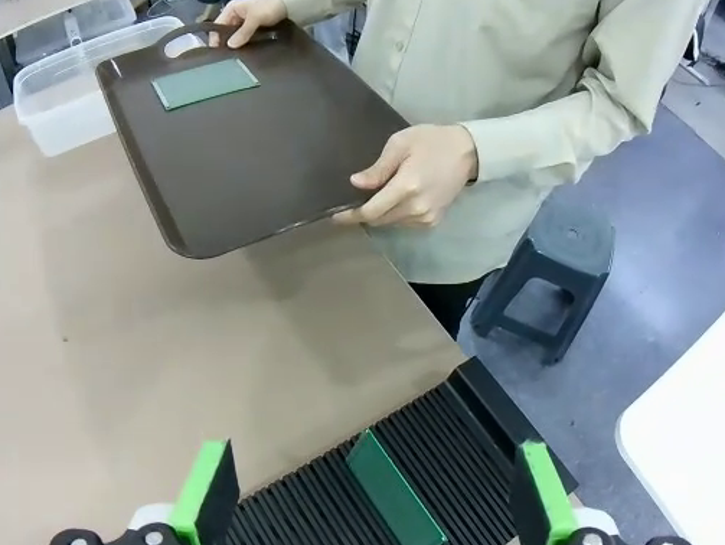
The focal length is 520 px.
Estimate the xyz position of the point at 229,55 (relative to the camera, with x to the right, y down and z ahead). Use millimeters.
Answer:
(-176, -292, 635)

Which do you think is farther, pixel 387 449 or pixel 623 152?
pixel 623 152

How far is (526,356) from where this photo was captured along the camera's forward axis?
1.580m

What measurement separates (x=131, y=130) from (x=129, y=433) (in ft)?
1.085

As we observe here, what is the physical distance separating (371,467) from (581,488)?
1.169m

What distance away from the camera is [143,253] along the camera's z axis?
64.2 centimetres

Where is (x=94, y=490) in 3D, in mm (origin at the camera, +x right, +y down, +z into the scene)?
(-282, 224, 454)

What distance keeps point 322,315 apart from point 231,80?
311 millimetres

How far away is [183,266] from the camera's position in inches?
24.99

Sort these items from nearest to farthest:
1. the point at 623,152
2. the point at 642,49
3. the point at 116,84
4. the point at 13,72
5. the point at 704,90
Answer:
the point at 642,49 → the point at 116,84 → the point at 13,72 → the point at 623,152 → the point at 704,90

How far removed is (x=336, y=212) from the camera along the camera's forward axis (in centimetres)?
47.5

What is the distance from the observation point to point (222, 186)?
477mm

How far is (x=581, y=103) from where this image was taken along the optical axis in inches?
19.47

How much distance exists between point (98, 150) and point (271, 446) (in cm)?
57.1

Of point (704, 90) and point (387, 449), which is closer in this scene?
point (387, 449)

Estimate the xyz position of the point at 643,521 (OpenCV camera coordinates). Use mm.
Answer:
(842, 726, 1246)

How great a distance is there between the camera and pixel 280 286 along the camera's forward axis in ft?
2.062

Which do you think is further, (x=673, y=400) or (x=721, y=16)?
(x=721, y=16)

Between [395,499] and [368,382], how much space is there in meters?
0.157

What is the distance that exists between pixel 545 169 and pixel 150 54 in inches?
20.34

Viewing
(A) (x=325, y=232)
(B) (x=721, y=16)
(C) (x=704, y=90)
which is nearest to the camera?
(A) (x=325, y=232)

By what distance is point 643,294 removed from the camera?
1768 millimetres

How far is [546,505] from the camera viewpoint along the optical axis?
0.329 feet
